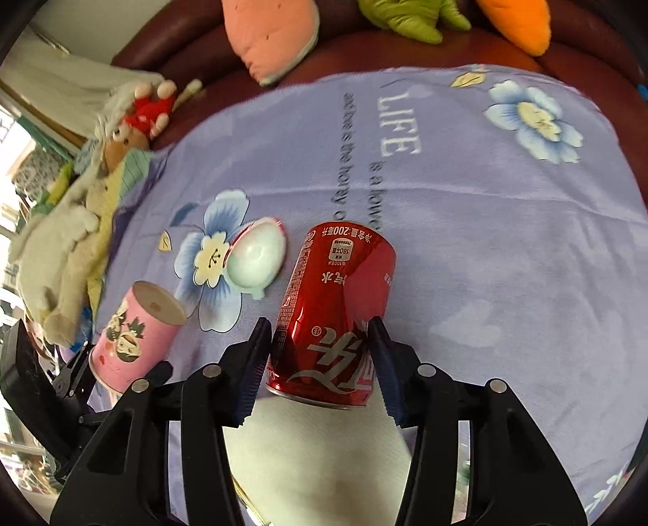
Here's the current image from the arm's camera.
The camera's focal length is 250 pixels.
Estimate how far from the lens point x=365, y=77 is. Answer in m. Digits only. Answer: 0.267
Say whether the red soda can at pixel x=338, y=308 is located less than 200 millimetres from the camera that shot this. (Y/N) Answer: Y
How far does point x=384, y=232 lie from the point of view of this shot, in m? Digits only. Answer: 0.203
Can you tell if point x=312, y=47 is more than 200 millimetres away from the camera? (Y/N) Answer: Y
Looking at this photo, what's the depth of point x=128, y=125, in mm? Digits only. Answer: 490
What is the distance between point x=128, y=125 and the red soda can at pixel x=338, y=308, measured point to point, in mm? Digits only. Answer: 819
